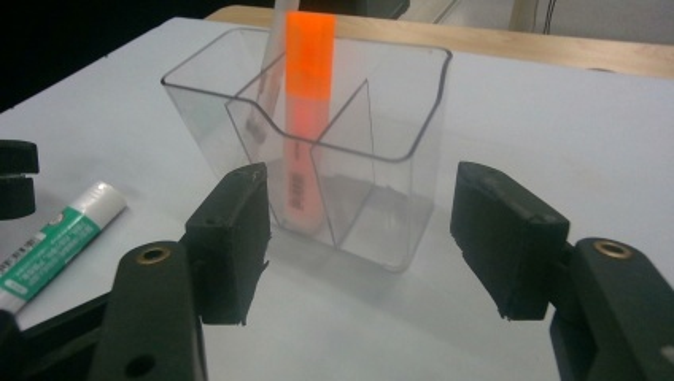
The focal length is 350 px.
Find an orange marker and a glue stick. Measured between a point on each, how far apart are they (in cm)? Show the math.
Orange marker: pixel (307, 96), depth ≈ 17.7 cm
Glue stick: pixel (61, 238), depth ≈ 21.8 cm
Offset in the image plane ≈ 17.9 cm
Depth offset = 21.8 - 17.7 = 4.1 cm
Total distance = √(offset in the image plane² + depth offset²) = √(17.9² + 4.1²) = 18.4 cm
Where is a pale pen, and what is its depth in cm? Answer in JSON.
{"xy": [266, 88], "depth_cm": 17.3}
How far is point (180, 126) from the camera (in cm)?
32.2
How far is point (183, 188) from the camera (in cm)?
26.4
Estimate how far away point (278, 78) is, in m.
0.18
